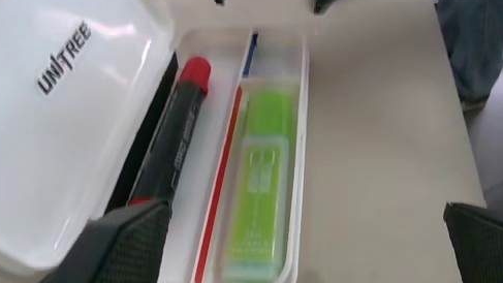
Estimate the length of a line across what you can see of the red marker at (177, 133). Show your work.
Physical size: about 1.9 cm
Endpoints: (158, 127), (192, 139)
Apparent size = sqrt((192 - 158)^2 + (139 - 127)^2) = 36 px
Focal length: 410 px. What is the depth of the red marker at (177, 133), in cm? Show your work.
Depth = focal length * physical size / apparent size = 410 * 1.9 / 36 = 21.6 cm
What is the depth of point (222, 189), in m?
0.20
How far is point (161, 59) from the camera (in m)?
0.24
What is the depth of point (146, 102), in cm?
22.6
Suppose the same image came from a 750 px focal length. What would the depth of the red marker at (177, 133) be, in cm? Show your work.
Depth = focal length * physical size / apparent size = 750 * 1.9 / 36 = 39.6 cm
